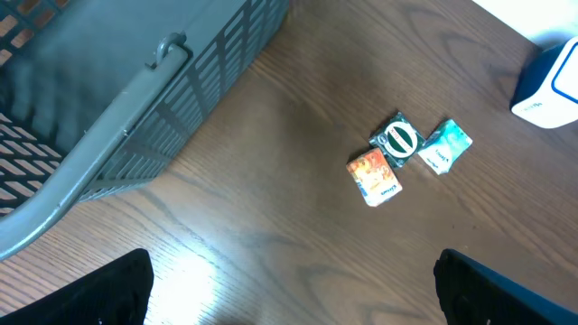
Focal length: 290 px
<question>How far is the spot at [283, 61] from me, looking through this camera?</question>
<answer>0.461 m.</answer>
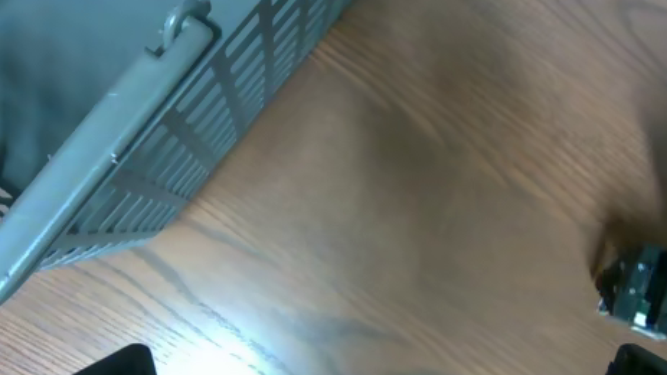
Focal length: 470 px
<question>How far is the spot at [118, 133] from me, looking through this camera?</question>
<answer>0.175 m.</answer>
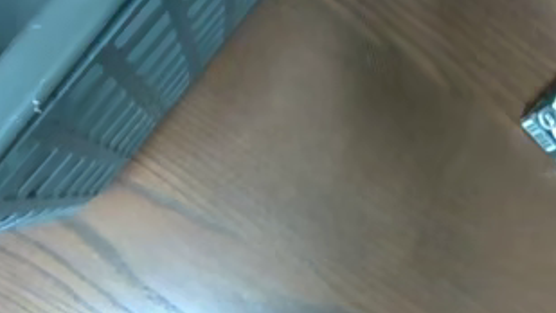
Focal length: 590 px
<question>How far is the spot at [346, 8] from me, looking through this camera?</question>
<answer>0.463 m.</answer>
